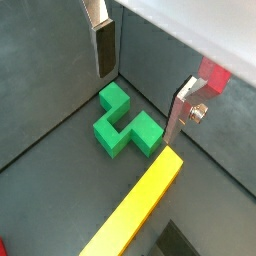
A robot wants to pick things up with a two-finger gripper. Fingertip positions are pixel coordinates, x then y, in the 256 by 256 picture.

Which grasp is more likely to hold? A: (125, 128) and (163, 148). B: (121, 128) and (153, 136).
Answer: A

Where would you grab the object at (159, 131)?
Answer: [[100, 157], [118, 128]]

